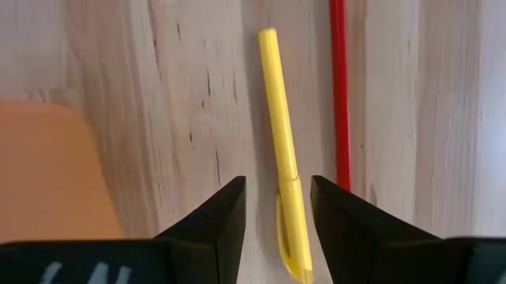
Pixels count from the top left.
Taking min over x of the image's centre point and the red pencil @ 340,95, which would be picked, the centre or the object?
the centre
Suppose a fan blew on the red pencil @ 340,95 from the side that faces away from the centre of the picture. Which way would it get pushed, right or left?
left
